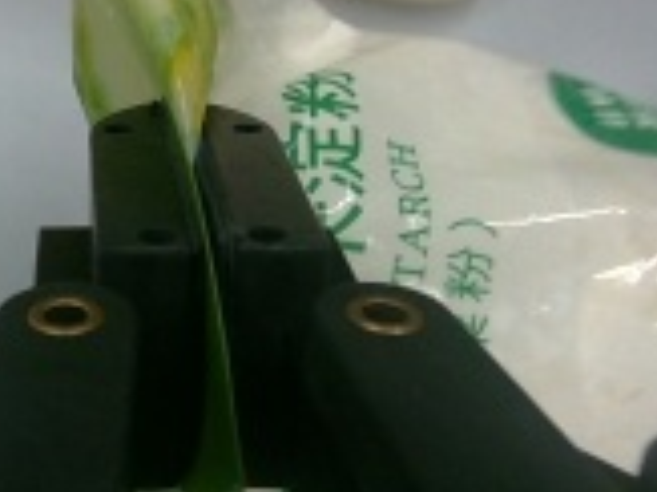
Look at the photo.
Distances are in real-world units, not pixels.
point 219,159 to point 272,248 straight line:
2.2 centimetres
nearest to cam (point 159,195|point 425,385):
point 425,385
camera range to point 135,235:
8.6 centimetres
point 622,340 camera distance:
17.8 centimetres
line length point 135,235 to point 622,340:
11.8 centimetres
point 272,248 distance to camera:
8.7 centimetres
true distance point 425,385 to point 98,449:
2.6 centimetres
